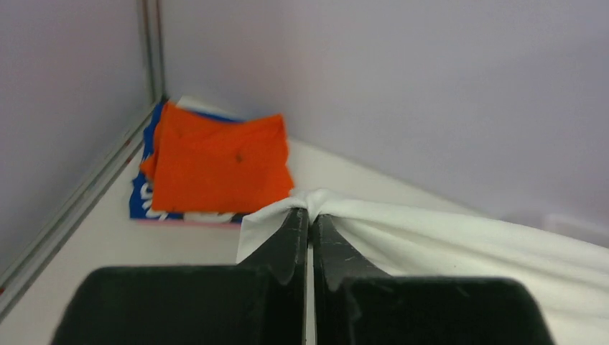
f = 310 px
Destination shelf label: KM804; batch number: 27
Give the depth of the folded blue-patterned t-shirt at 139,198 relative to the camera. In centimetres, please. Measured from the camera, the folded blue-patterned t-shirt at 139,198 is 48.7 cm away.
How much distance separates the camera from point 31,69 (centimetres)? The camera's distance to point 31,69 comes out to 37.2 cm.
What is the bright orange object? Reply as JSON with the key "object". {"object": "folded cloth"}
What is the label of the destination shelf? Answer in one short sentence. The destination shelf label is KM804.
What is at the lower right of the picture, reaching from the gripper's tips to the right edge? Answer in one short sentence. It is a piece of white fabric.
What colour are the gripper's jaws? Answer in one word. Black
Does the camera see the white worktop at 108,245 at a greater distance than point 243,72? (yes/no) no
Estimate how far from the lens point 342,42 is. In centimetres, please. From the lens, point 342,42 is about 53.5 cm away.
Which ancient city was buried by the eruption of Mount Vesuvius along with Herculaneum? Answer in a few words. The city of Pompeii
